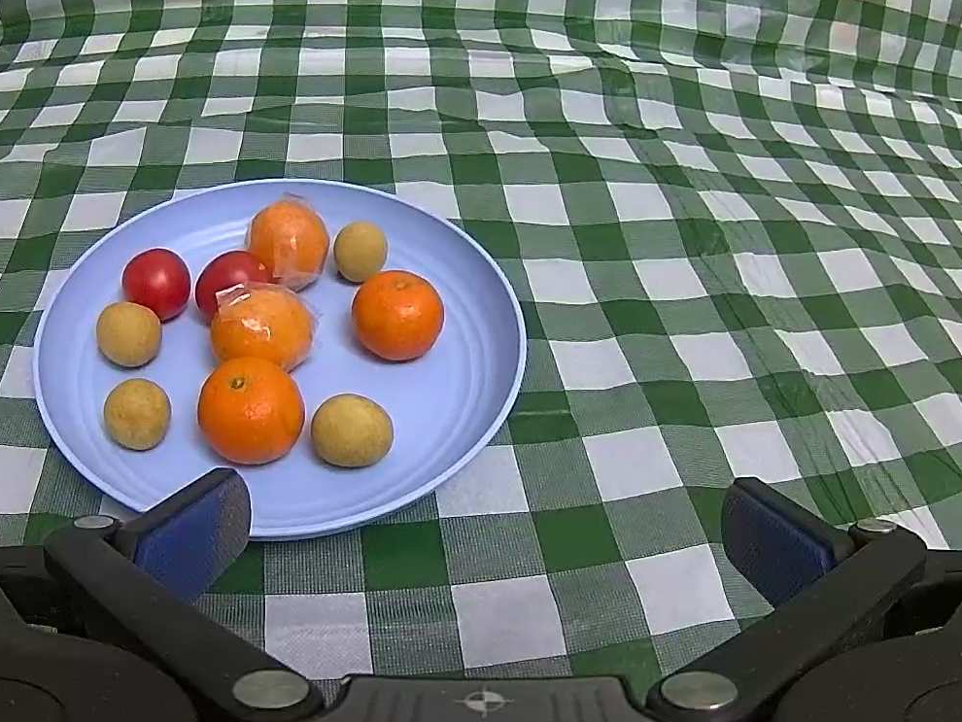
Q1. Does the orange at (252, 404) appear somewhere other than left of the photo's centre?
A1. No

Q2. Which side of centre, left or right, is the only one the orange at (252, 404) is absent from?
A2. Right

